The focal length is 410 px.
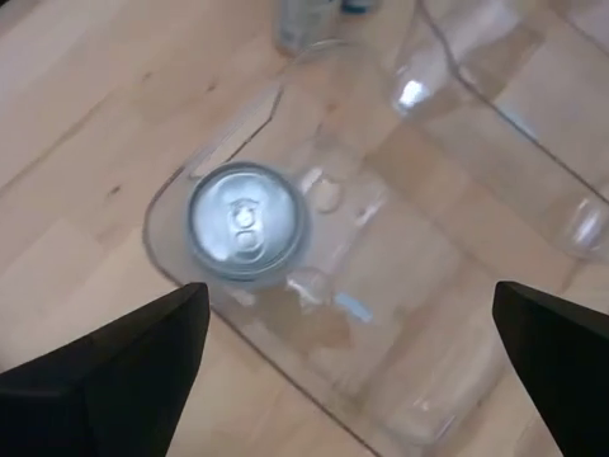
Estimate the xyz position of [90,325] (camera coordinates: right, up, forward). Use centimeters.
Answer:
(-15.6, -7.1, 30.2)

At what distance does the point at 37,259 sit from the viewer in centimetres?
30.6

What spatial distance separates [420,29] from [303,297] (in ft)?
0.853

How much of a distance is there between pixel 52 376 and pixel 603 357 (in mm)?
90

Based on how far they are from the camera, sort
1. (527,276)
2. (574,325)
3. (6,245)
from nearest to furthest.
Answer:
(574,325)
(6,245)
(527,276)

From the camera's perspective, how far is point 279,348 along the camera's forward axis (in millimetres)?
310

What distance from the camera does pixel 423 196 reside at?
0.340 metres

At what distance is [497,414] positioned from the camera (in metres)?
0.314

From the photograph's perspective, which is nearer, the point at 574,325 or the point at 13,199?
the point at 574,325

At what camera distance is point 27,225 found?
31.0cm

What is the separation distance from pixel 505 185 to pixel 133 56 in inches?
12.97

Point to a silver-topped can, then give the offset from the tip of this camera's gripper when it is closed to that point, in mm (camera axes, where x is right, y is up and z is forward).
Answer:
[245,238], offset (-41, 16, 87)

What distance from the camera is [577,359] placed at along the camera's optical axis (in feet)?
0.250

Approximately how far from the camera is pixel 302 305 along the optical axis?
317 mm

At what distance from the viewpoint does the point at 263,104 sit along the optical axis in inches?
13.47

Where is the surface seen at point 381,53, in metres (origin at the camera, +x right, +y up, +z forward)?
(0.068, 0.153, 0.360)

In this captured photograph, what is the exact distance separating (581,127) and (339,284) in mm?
266
